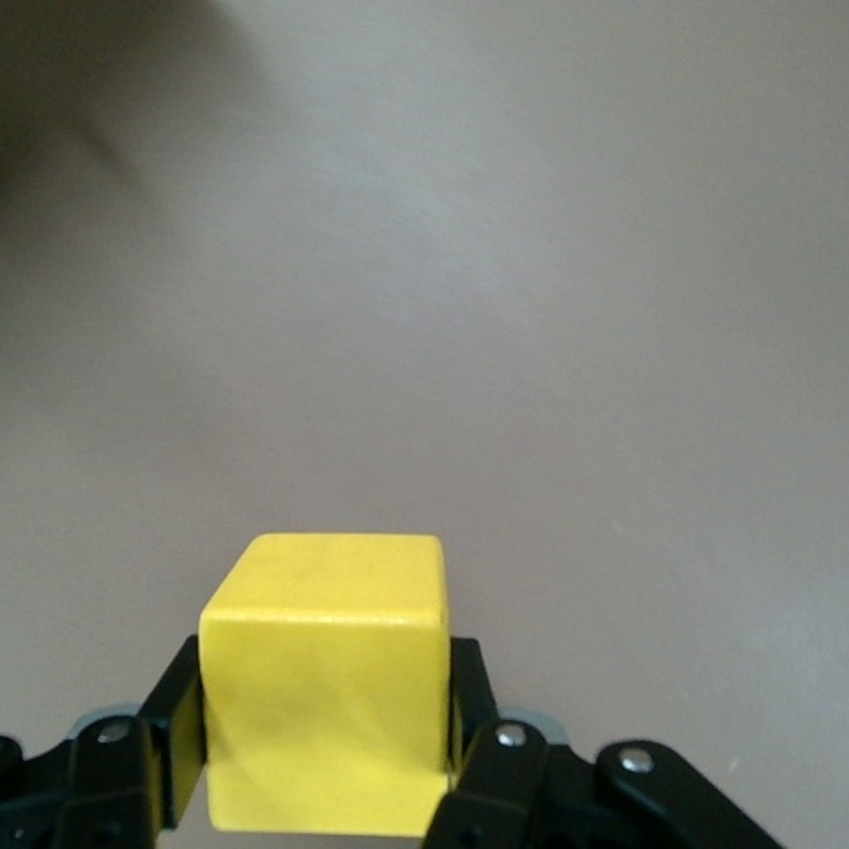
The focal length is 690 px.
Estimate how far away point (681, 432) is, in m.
0.34
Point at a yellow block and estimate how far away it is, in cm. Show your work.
Pixel: (324, 708)
Endpoints: (205, 695), (448, 679)
Apparent size = sqrt((448 - 205)**2 + (695 - 679)**2) = 244 px
Physical size ~ 4.8 cm
Depth = focal length * physical size / apparent size = 690 * 4.8 / 244 = 13.6 cm
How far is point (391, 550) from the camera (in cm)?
16.8
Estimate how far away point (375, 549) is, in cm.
16.9
